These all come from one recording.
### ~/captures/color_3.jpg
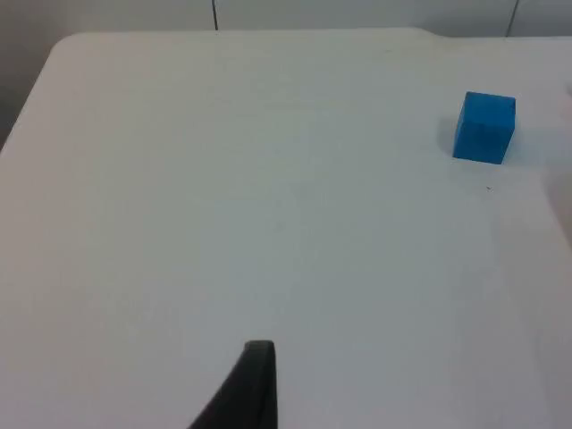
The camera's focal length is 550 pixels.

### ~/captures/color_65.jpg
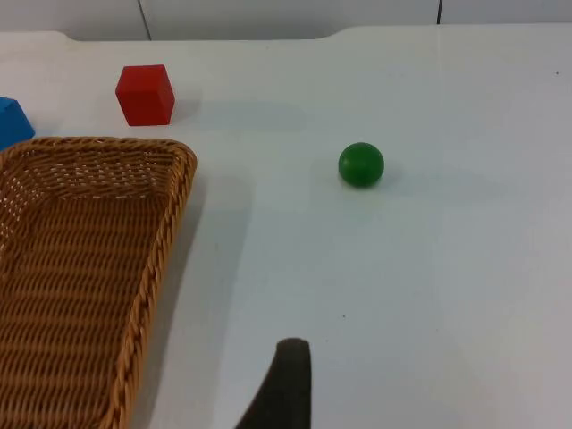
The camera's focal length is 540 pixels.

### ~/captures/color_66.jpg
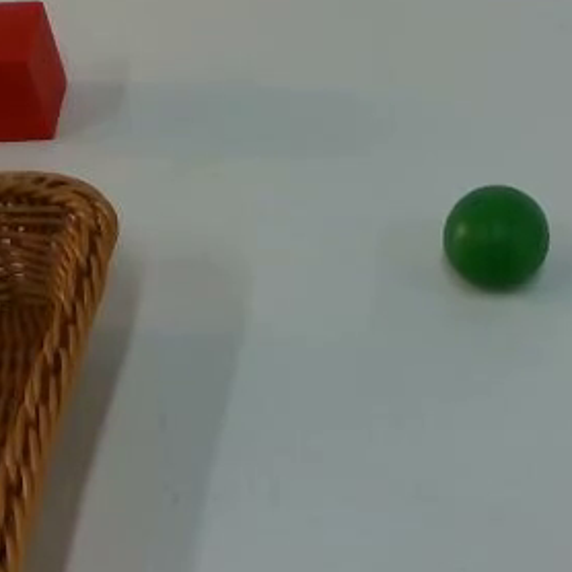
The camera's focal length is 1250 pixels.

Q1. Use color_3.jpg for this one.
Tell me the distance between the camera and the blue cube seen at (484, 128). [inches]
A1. 21.3 inches

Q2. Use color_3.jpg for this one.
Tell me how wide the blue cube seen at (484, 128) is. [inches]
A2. 2.0 inches

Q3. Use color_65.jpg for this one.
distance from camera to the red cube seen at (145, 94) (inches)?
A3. 23.5 inches

